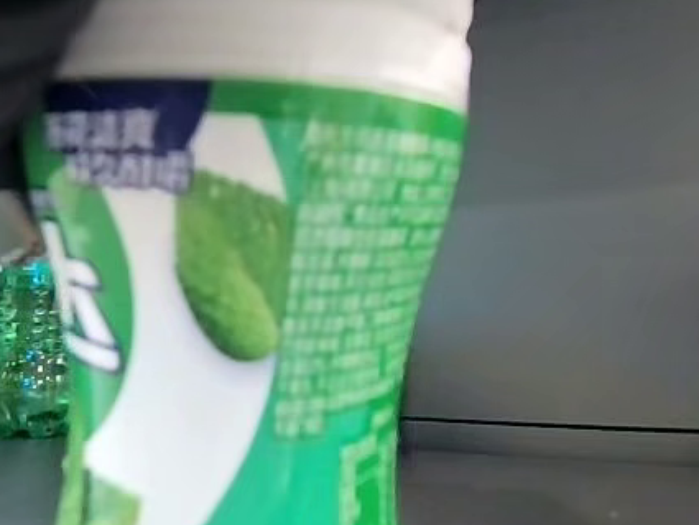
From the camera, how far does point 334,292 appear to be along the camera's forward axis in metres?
0.061

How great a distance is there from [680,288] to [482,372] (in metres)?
0.107

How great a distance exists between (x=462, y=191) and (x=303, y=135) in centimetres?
28.7

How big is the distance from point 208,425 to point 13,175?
0.046 meters

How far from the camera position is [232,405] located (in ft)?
0.193

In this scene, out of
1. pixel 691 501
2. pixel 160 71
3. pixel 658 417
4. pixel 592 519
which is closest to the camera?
pixel 160 71

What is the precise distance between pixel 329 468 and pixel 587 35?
0.337m

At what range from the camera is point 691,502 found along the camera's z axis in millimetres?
195

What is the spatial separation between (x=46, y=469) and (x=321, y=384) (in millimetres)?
175

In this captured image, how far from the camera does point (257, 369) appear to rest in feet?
0.192

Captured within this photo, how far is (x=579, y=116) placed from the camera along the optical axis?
0.324 meters

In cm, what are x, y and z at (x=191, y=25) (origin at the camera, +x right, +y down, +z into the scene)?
(-1.6, -2.5, 5.2)

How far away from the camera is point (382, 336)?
0.222 feet

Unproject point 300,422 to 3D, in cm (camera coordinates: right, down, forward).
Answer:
(-0.6, 1.9, 6.1)

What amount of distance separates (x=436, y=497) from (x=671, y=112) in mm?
251

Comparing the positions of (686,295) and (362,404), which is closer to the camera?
(362,404)

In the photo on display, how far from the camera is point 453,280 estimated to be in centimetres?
32.5

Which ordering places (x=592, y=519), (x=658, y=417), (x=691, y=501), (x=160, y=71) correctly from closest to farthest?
(x=160, y=71) → (x=592, y=519) → (x=691, y=501) → (x=658, y=417)

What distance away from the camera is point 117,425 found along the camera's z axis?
0.197 ft

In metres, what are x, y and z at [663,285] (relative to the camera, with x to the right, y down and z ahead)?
(0.161, 0.012, 0.305)

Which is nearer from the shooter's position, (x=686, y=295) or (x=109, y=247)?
(x=109, y=247)

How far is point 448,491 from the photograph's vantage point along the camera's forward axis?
19.8 cm

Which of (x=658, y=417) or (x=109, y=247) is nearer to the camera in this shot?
(x=109, y=247)
